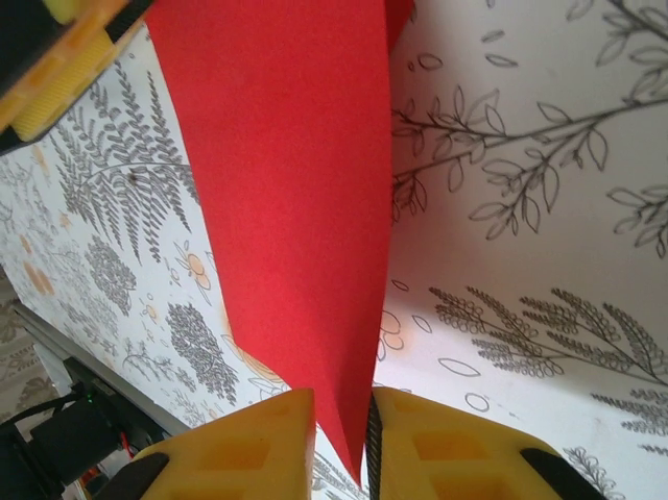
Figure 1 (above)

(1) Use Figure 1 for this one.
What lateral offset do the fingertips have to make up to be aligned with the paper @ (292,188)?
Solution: Left 13 mm.
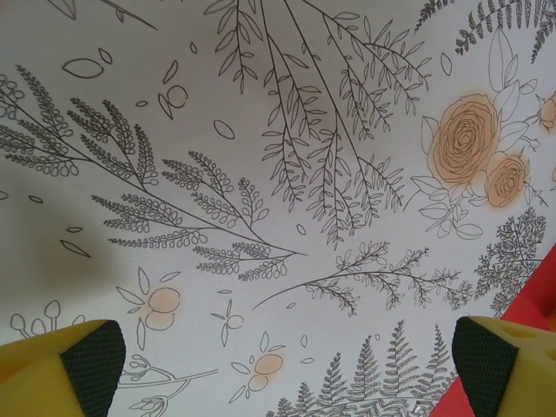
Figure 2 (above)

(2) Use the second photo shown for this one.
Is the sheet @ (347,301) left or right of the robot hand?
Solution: Right.
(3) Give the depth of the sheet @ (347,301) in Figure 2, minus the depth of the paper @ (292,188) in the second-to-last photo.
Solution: 41 mm.
